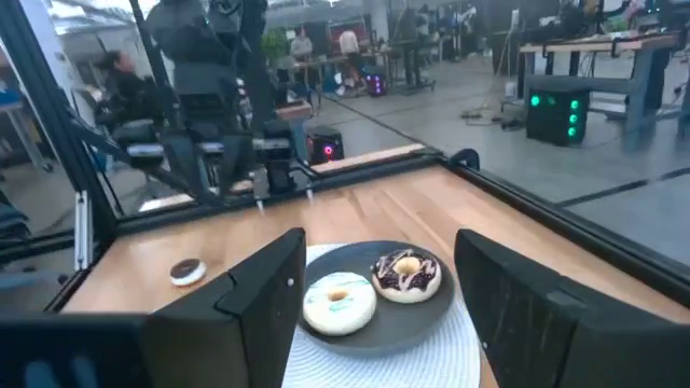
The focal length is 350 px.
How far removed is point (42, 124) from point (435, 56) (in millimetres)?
4728

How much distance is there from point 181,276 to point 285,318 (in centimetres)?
47.7

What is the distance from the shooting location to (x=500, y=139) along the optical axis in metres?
3.329

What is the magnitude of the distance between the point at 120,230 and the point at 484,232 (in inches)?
26.68

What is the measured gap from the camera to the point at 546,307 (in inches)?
2.49

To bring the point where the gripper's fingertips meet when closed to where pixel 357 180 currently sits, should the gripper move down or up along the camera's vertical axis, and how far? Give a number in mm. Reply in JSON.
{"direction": "up", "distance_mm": 46}

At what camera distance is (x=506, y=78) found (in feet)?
12.798

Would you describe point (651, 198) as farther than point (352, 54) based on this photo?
No

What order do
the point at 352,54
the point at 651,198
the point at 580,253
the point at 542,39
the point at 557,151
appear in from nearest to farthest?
the point at 580,253 → the point at 651,198 → the point at 557,151 → the point at 542,39 → the point at 352,54

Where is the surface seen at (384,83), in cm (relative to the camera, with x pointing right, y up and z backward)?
(54.6, 148.8, -476.7)

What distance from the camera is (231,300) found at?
6.4 cm

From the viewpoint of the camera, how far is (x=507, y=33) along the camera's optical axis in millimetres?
3760

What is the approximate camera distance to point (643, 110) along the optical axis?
286.8 centimetres

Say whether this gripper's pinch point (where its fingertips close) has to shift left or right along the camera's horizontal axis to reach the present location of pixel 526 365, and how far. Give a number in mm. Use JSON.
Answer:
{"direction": "right", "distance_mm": 26}

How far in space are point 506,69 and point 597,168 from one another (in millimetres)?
1860

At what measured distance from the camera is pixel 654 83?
2.865 metres

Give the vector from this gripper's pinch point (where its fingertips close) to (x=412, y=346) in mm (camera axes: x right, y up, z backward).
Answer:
(54, -127, -222)

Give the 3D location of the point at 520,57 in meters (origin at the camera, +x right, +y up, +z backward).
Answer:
(1.826, 1.402, -3.606)

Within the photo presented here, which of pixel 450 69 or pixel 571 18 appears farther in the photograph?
pixel 450 69

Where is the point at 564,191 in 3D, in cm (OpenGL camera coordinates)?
(141.2, 0.9, -222.9)

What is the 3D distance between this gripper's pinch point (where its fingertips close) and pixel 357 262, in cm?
37.7

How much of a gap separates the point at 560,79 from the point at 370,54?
7.774ft

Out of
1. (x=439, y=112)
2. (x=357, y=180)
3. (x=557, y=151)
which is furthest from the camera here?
(x=439, y=112)

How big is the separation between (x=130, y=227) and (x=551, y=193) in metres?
2.321

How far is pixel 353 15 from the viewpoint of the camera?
445.5 centimetres

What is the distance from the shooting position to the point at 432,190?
0.690 metres

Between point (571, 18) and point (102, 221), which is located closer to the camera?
point (102, 221)
